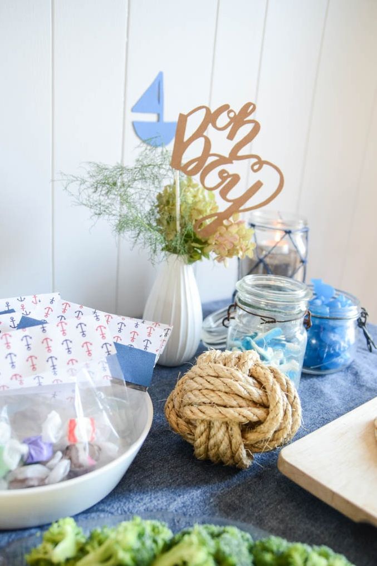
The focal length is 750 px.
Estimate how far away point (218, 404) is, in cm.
62.9
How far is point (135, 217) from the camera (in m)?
0.755
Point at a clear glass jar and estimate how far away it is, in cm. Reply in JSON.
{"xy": [271, 321], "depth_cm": 74.9}
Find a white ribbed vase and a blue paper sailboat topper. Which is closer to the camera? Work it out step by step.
White ribbed vase: pixel (177, 309), depth ≈ 78.5 cm
Blue paper sailboat topper: pixel (156, 107), depth ≈ 86.5 cm
Comparison: 78.5 < 86.5
Closer: white ribbed vase
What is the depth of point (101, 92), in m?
0.820
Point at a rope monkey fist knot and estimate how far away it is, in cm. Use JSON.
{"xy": [233, 407], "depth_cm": 62.6}
